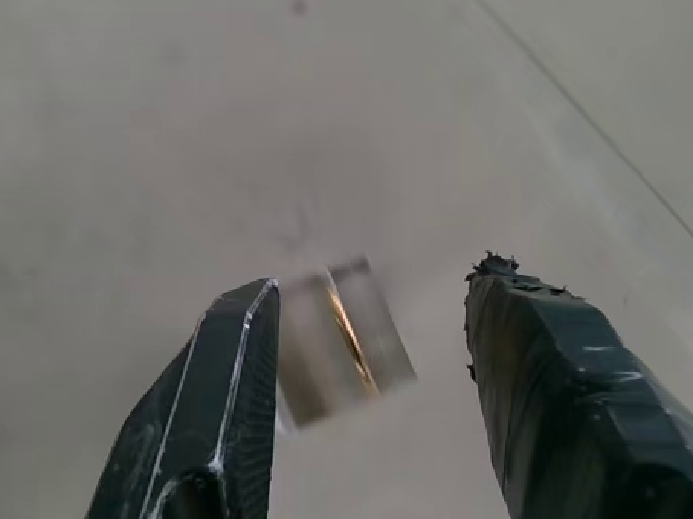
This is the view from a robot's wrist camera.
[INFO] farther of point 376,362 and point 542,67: point 542,67
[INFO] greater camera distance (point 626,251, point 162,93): point 626,251
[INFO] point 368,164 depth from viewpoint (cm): 15.4
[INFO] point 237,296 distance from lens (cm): 8.5
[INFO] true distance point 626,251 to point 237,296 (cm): 12.8
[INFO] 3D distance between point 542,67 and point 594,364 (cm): 14.1
